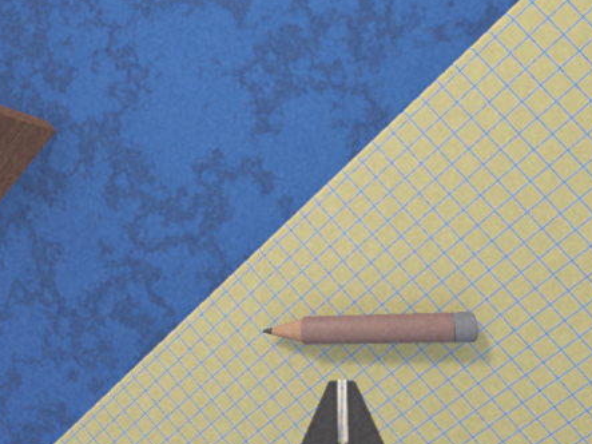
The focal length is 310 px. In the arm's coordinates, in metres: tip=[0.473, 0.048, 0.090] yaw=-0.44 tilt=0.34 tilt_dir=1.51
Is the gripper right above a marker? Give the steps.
Marker: at (381, 329)
Going straight down, the gripper lands at: (355, 331)
Gap right in the picture ≈ 0.016 m
Gap up in the picture ≈ 0.001 m
Picture right, in the arm's axes = (cos(yaw), sin(yaw)) = (cos(-0.44), sin(-0.44)) = (0.905, -0.426)
Picture up, in the arm's axes = (-sin(yaw), cos(yaw)) = (0.426, 0.905)
Move = gap right × picture right + gap up × picture up = 0.016 × (0.905, -0.426) + 0.001 × (0.426, 0.905) = (0.015, -0.006) m
Target = tip + move = (0.473, 0.048) + (0.015, -0.006) = (0.488, 0.042) m
Distance to move = √(0.015² + (-0.006)²) = 0.016 m
Lined up (within 0.02 m)? 0.016 < 0.02, so yes
